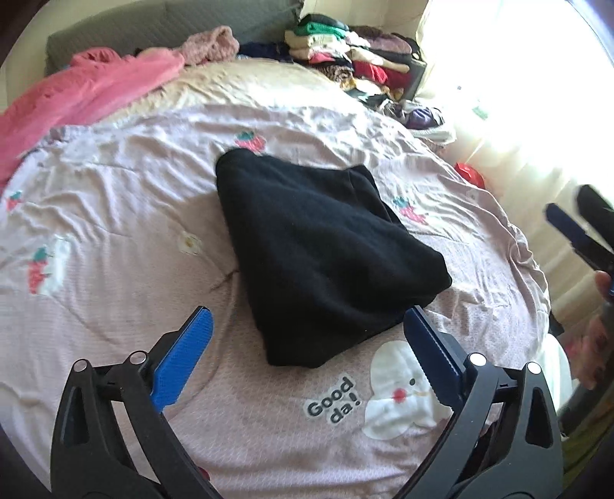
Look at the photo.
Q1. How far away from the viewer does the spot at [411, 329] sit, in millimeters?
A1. 100 millimeters or so.

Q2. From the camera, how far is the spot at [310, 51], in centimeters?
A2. 117.0 centimeters or so.

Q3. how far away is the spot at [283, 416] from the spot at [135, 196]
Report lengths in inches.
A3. 12.2 inches or so.

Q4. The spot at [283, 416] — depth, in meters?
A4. Estimated at 0.148 meters.

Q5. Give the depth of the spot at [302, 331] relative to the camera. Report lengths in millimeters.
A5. Approximately 159 millimeters.

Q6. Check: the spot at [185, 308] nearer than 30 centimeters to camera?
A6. Yes

